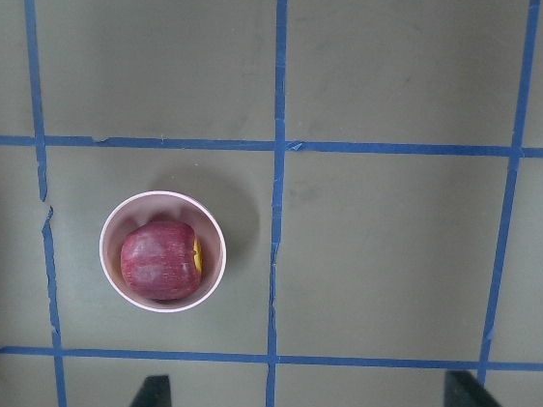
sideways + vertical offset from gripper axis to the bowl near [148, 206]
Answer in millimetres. 138 mm to the left / 43 mm up
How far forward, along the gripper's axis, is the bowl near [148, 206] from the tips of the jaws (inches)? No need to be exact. approx. 12 in
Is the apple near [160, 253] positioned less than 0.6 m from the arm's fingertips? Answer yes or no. yes
